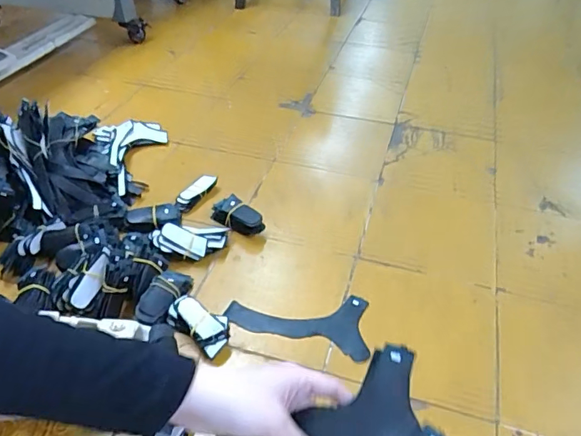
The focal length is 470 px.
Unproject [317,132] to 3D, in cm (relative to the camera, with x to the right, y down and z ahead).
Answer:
(5.4, -17.4, 95.2)

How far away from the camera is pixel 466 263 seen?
0.687 m

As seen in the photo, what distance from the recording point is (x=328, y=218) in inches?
30.17

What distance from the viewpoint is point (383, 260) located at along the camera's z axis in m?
0.704

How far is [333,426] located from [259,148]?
61.7cm

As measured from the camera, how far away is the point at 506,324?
0.621 metres

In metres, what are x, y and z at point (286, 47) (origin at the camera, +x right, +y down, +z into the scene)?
(-0.012, -0.448, 1.236)

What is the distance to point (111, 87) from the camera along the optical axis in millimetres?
1108

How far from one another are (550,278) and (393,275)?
0.722 feet

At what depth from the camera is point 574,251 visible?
709mm

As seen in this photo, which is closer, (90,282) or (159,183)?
(90,282)

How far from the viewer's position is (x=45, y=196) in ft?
2.405

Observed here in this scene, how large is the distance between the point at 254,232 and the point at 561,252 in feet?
1.517

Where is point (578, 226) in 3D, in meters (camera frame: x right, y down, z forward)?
(0.456, 0.013, 0.750)

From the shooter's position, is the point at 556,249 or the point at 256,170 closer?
the point at 556,249

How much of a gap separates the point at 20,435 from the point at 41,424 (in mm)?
22

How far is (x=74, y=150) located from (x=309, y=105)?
0.488 meters

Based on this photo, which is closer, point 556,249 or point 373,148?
point 556,249

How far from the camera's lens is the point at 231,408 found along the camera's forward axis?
1.157 ft

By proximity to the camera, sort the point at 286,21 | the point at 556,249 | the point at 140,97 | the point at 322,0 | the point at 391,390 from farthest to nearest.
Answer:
the point at 322,0 > the point at 286,21 > the point at 140,97 > the point at 556,249 > the point at 391,390

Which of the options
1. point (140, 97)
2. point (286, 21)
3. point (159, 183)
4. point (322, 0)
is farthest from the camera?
point (322, 0)

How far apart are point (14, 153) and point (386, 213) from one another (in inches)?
23.85

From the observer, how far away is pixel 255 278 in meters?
0.688
